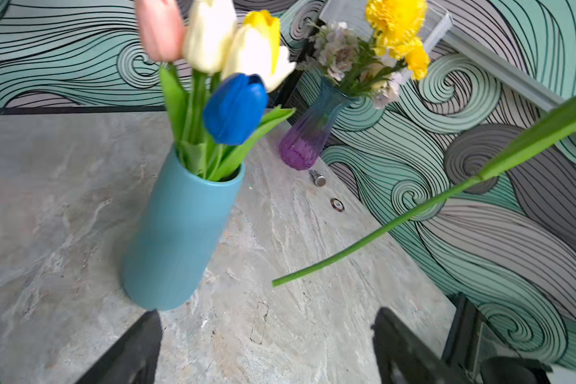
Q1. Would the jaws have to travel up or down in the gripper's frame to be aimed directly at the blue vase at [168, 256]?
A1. down

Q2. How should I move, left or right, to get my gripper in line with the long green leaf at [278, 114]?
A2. right

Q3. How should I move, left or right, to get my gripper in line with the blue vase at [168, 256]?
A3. left

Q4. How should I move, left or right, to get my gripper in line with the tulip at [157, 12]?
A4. left

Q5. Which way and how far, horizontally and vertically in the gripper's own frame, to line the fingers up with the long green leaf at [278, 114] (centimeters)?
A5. 1.0 to the right / 2.0 up

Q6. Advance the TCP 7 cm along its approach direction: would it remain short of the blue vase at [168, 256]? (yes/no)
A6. yes

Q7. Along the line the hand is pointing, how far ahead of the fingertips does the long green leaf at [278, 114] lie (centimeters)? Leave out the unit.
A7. 17.0

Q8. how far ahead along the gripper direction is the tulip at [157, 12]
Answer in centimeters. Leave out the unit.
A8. 13.7

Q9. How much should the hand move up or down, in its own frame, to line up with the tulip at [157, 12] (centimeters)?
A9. 9.5 up

